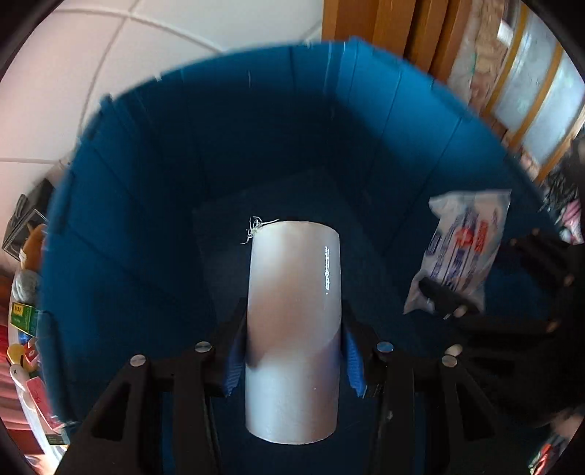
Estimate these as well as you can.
(1) Not the pixel distance, the real one: how far is the surface at column 328, row 58 from the surface at column 157, row 126, in cm? Digits only.
Solution: 29.4
(2) Tell me which of the surface at column 317, row 403 and the surface at column 312, row 154 is more distant from the lens.
Solution: surface at column 312, row 154
(3) Which object lies further away from the lens, the surface at column 328, row 58 or the surface at column 433, row 280?
Solution: surface at column 328, row 58
(4) From this vantage point, how far off is the surface at column 290, row 379, in cm? Digits only.
Solution: 8.0
(5) Could you work out the distance between the surface at column 433, row 280 and the surface at column 312, row 154, in cm? Digits only.
Solution: 39.5
